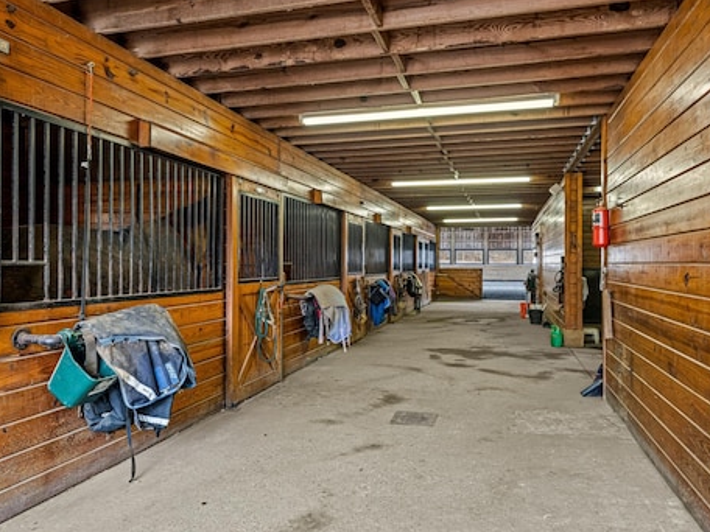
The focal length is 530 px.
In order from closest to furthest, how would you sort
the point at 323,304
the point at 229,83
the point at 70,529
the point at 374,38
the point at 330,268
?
1. the point at 70,529
2. the point at 374,38
3. the point at 229,83
4. the point at 323,304
5. the point at 330,268

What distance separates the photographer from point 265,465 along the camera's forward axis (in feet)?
10.3

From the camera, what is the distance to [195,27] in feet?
11.1

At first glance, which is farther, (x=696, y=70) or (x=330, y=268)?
(x=330, y=268)

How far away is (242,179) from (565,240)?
5010mm

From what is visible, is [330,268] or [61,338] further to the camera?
[330,268]

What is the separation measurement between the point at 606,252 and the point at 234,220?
320 cm

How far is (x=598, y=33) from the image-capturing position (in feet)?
10.5

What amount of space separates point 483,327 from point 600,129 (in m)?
5.59

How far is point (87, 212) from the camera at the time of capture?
2.95m

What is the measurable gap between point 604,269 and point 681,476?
7.37ft

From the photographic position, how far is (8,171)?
3.94 metres

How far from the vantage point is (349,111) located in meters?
4.77

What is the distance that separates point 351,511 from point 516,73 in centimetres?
316

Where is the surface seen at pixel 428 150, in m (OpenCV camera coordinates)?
(0.89, -1.40, 6.41)

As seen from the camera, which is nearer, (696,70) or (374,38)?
(696,70)

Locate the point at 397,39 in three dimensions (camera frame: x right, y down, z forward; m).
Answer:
(0.28, -1.47, 3.44)

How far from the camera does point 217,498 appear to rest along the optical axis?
269 centimetres

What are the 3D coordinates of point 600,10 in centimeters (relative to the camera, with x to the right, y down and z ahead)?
(144, -150, 312)

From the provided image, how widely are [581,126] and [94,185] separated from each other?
449 centimetres

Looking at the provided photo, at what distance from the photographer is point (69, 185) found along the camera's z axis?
4288mm

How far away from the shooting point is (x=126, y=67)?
3340 mm

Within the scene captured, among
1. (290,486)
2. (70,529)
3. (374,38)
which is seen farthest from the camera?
(374,38)
